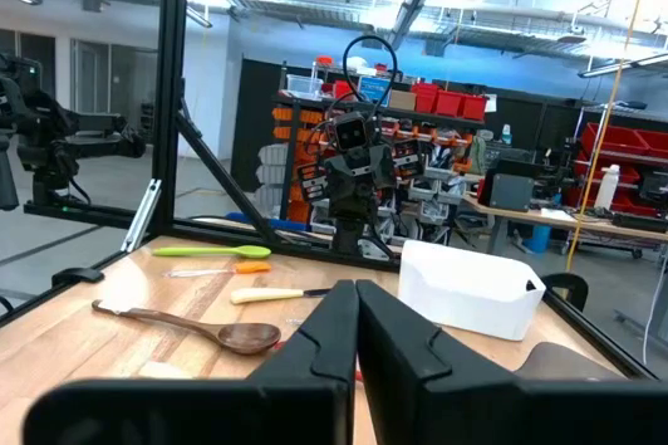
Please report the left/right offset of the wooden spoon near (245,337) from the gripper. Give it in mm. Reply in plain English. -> 87 mm left to line up with the wooden spoon near (245,337).
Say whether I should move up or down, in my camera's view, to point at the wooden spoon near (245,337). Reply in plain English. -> I'd say down.
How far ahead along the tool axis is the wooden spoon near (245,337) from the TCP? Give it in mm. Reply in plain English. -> 280 mm ahead.
